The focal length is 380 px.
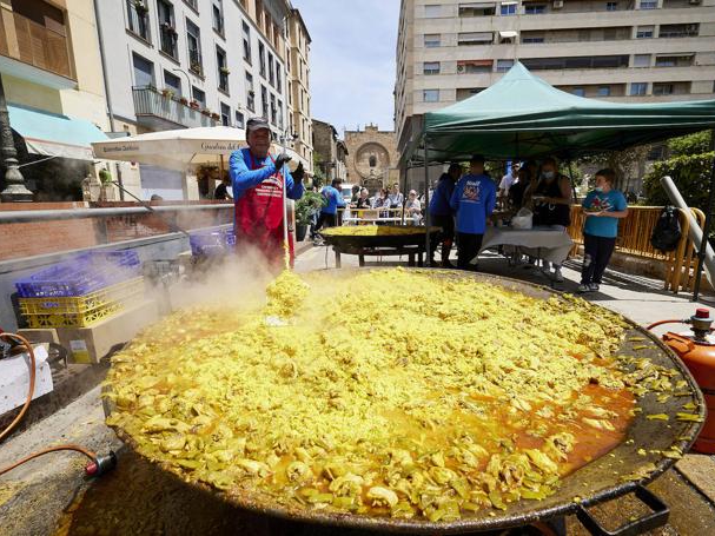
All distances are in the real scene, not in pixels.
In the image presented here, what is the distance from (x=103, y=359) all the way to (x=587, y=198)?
21.7 feet

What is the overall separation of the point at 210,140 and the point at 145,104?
37.6 ft

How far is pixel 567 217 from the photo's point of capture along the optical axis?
661cm

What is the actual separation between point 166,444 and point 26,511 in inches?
61.5

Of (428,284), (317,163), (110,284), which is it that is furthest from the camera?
(317,163)

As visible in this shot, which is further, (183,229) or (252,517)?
(183,229)

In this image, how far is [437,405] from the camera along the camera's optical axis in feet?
4.90

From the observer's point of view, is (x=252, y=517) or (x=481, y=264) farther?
(x=481, y=264)

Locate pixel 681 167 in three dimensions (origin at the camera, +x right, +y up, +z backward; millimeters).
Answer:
(6652, 2055, -7715)

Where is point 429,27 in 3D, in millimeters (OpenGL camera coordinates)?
(6994, 23340, -36476)

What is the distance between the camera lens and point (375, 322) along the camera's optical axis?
2252mm

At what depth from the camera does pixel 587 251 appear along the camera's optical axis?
19.8ft

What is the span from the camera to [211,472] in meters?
1.12

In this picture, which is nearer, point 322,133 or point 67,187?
point 67,187

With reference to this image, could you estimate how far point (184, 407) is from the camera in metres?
1.44

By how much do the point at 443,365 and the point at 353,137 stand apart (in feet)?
249

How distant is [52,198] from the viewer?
1376cm

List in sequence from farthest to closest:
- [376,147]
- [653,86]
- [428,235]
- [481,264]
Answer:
1. [376,147]
2. [653,86]
3. [481,264]
4. [428,235]

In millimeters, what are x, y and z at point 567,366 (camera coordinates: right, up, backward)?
(1006, -474, -1802)

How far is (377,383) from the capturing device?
162 cm

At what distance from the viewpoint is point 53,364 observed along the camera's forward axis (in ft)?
10.9

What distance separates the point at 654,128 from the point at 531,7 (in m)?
40.9

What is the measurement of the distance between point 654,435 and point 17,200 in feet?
30.8
